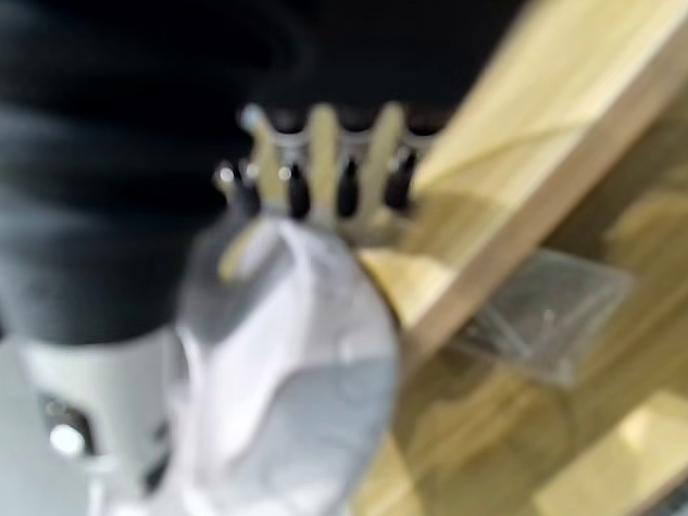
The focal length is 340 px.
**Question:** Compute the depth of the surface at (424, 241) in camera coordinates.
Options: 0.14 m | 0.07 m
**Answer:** 0.14 m

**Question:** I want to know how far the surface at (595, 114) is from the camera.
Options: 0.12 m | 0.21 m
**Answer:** 0.12 m

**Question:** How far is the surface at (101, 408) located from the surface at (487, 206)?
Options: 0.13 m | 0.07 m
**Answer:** 0.13 m

